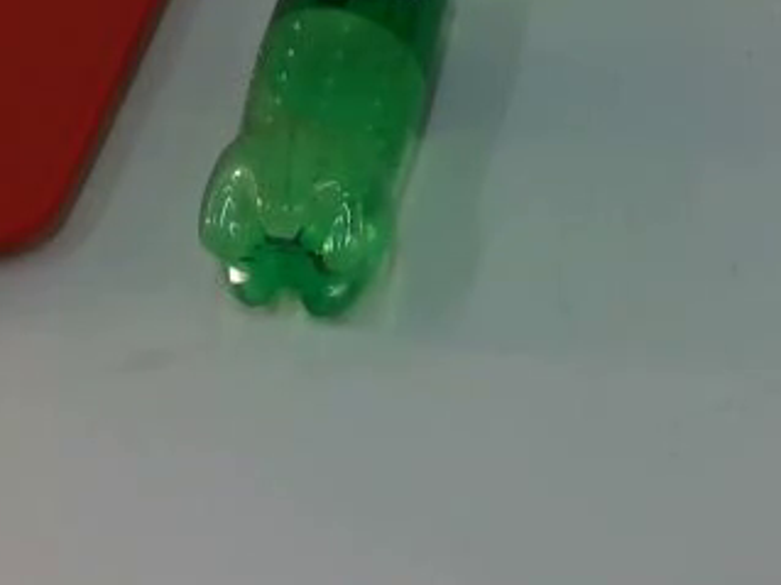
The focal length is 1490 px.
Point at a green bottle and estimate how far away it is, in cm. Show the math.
Pixel: (302, 189)
Edge pixels: (263, 46), (429, 90)
Span in pixels = √((429 − 263)² + (90 − 46)²) = 172 px
Actual span ≈ 6.1 cm
Depth = focal length × actual span / span in pixels = 1490 × 6.1 / 172 = 52.8 cm
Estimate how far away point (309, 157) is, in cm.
49.1
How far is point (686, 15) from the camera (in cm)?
60.5
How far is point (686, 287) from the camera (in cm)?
51.2
